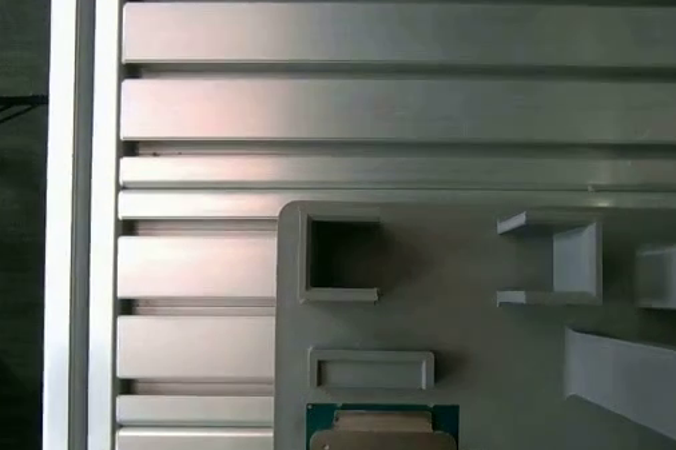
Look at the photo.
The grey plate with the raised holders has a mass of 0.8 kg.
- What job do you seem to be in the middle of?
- It looks like an assembly or parts-handling task using a grey fixture plate with holders on it.
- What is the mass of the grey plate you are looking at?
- 0.8 kg
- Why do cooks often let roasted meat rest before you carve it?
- So it keeps more of its juices
- How long do you think the thing located at (370, 369) is in centimeters? Return JSON.
- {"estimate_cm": 5.8}
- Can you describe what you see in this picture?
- A grey plate with raised holders and a green board-like part sits on a surface of ridged metal bars, with a dark area beyond its left edge.
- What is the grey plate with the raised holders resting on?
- The grey plate is on top of the ridged silver metal surface.
